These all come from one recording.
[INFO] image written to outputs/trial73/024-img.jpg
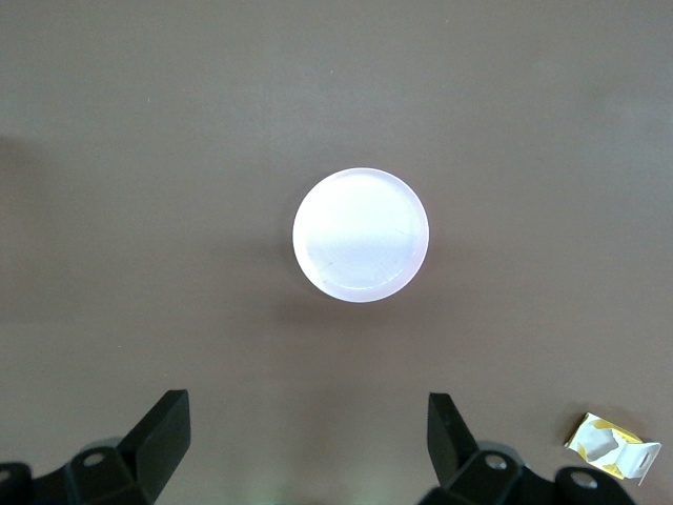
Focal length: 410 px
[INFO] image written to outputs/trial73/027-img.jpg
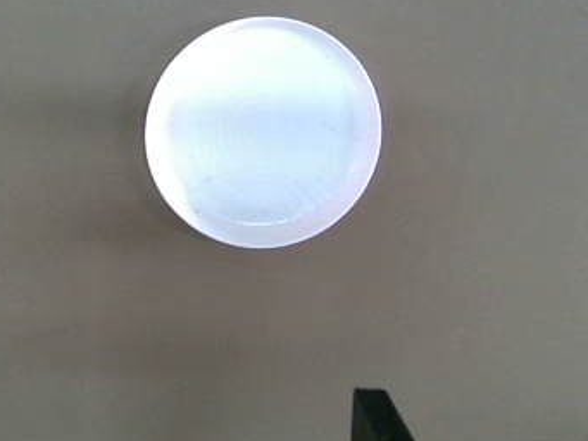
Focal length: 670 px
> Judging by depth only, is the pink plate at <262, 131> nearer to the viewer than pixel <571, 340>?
Yes
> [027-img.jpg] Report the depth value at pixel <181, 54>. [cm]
49 cm
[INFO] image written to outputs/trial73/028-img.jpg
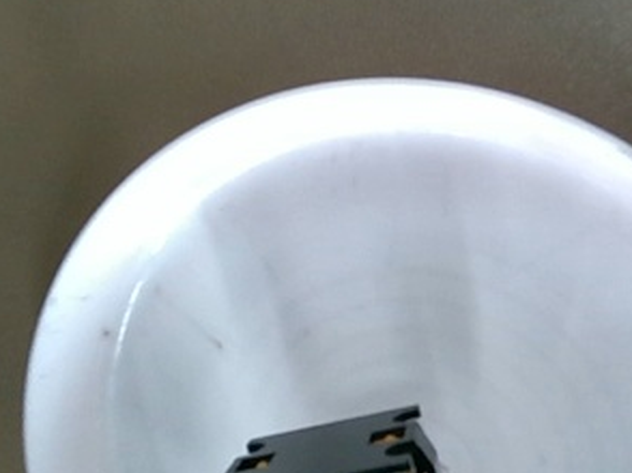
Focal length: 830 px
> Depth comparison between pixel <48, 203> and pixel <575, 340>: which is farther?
Pixel <48, 203>
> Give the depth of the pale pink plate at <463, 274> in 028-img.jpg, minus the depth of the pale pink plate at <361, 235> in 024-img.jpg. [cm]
-39 cm
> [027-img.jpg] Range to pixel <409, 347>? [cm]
62 cm
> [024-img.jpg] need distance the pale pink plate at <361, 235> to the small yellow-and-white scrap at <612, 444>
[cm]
51 cm
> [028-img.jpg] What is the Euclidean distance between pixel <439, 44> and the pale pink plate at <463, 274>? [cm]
5 cm
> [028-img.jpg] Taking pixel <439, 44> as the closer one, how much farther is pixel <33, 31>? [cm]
3 cm
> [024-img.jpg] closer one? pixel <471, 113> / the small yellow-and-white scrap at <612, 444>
Pixel <471, 113>
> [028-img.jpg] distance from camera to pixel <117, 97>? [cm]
20 cm
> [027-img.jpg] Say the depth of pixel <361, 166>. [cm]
55 cm
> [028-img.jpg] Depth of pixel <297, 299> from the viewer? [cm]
19 cm
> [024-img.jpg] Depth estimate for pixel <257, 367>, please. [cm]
61 cm
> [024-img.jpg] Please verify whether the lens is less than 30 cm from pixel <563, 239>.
No
